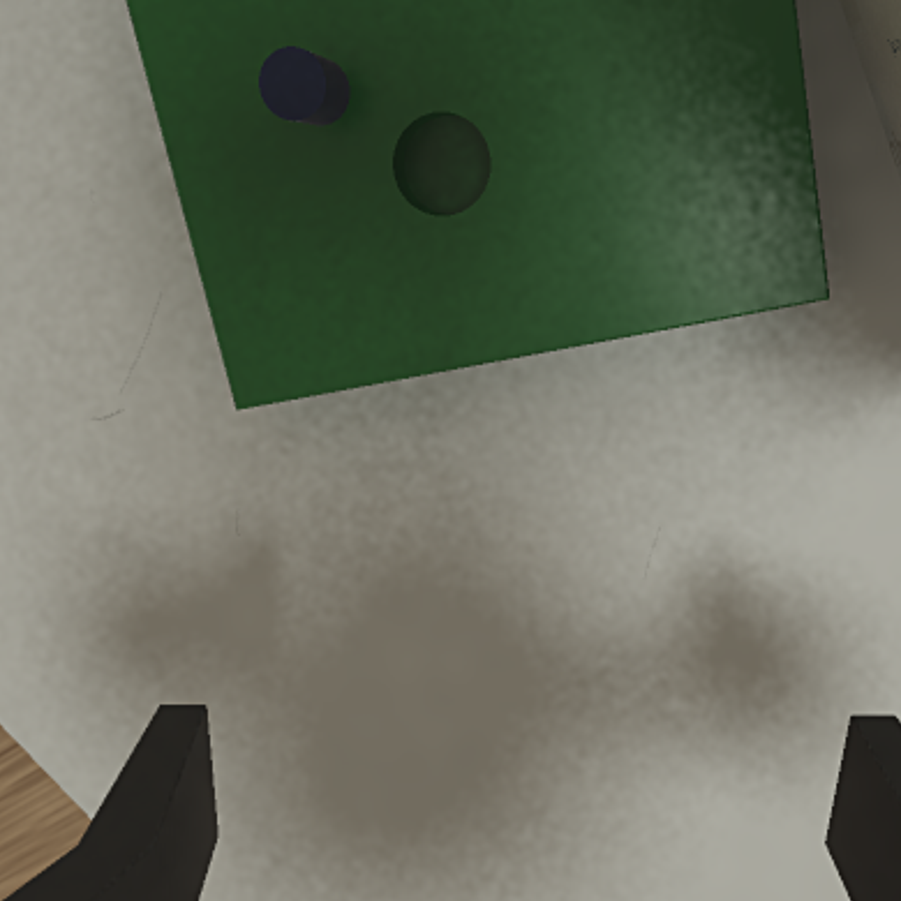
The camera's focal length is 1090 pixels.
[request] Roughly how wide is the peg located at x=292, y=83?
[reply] Roughly 1 centimeter
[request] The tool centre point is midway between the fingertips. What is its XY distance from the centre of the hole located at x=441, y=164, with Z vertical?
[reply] Roughly 8 centimeters
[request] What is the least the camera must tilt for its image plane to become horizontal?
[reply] Roughly 16°
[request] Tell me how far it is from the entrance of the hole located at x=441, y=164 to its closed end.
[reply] Roughly 1 centimeter
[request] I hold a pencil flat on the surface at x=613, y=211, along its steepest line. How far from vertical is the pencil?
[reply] Roughly 90°
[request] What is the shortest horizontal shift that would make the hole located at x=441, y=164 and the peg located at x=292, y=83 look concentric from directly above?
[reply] Roughly 2 centimeters
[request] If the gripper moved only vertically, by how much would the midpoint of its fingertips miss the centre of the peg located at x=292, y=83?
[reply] Roughly 9 centimeters
